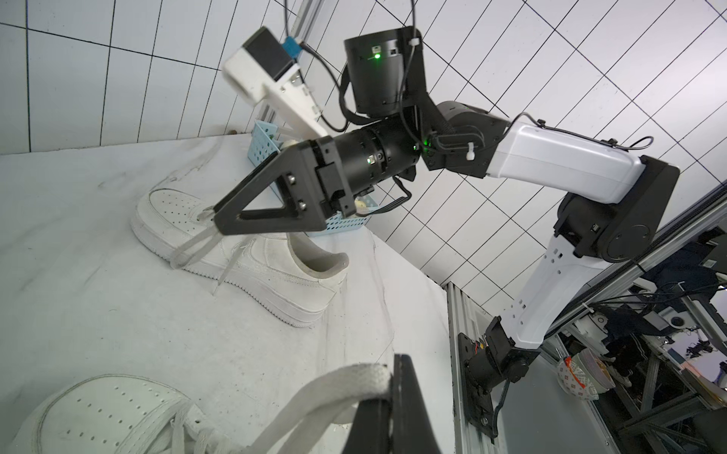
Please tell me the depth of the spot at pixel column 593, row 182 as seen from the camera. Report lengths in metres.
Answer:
0.278 m.
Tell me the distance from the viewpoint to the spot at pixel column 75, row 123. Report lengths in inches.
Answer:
Looks like 13.8 in.
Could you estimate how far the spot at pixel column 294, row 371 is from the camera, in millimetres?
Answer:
Around 327 mm.
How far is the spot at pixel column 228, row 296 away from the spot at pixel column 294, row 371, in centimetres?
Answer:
Estimated: 12.9 cm.
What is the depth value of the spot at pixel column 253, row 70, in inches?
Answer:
It's about 6.1 in away.
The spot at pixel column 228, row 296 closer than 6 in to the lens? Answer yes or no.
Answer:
no
